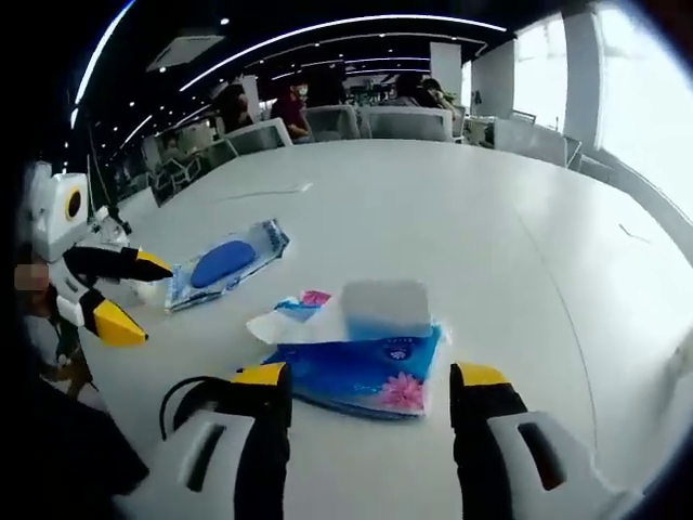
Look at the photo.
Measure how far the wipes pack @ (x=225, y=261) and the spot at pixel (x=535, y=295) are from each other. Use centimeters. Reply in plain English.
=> About 44.2 centimetres, straight-line.
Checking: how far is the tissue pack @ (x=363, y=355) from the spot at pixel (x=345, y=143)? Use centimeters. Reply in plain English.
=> approx 103.9 centimetres
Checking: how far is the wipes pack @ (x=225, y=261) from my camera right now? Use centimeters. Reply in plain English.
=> 30.5 centimetres or so.
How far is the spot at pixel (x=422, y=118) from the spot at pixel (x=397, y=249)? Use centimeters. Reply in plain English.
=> Roughly 89.9 centimetres in a straight line.
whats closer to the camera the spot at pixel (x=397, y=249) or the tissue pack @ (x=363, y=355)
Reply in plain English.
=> The tissue pack @ (x=363, y=355) is closer to the camera.
